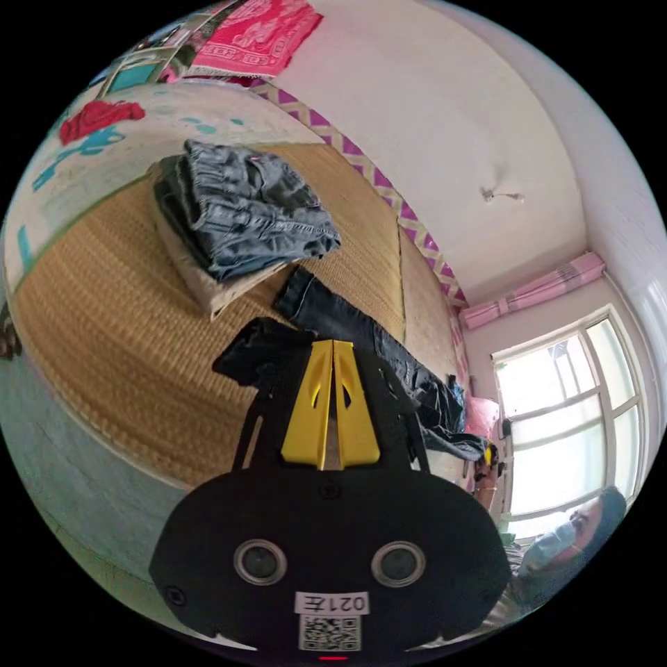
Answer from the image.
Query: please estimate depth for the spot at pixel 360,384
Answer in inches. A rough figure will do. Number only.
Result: 4
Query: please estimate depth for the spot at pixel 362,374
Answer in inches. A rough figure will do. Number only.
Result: 4
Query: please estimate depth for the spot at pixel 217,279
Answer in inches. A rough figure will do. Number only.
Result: 10
